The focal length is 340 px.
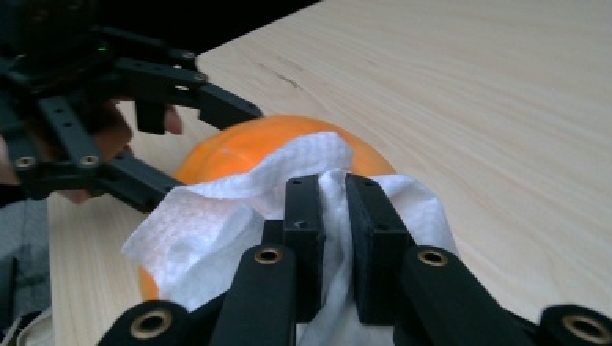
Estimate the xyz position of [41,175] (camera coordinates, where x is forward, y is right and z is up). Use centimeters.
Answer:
(13.9, -11.1, -0.1)

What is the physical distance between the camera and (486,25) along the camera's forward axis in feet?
1.27

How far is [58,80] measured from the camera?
16.5cm

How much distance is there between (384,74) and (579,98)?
0.16 metres

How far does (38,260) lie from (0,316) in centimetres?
21.2

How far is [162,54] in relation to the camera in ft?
0.67

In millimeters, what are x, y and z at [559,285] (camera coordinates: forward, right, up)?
(172, 125, -56)

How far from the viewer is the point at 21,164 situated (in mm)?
137

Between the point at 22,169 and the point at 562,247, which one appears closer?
the point at 22,169

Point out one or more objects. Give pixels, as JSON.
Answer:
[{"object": "white wipe", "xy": [222, 216]}]

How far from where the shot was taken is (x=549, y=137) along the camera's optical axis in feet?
0.81

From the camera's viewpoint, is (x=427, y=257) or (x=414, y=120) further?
(x=414, y=120)

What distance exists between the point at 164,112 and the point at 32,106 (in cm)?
6.6

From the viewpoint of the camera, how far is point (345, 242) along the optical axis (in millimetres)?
88

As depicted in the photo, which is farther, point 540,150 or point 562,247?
point 540,150

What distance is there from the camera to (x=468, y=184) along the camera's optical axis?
0.23 m

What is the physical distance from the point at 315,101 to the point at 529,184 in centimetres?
19.5

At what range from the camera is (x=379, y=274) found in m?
0.07
